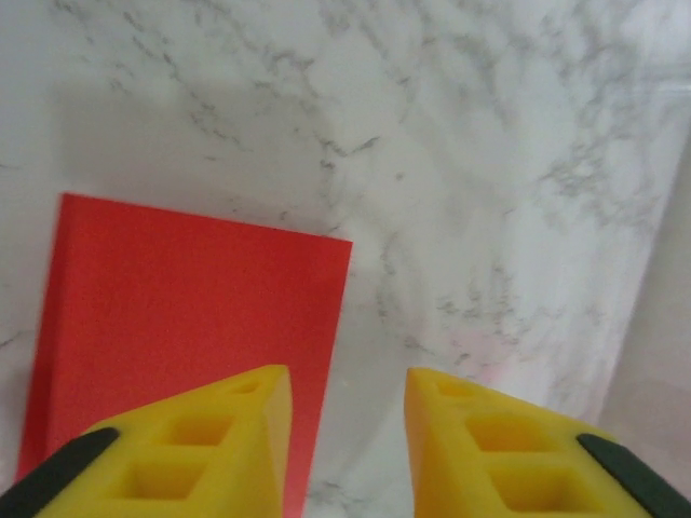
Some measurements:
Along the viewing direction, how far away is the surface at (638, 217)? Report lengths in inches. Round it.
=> 18 inches.
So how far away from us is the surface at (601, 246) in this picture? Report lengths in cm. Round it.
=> 39 centimetres.
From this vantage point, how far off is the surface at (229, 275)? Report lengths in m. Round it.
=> 0.13 metres.
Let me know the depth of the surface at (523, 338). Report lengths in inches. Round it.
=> 12 inches.
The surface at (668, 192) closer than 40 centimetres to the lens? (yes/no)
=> No.
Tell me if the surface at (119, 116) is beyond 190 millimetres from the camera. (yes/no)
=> No.
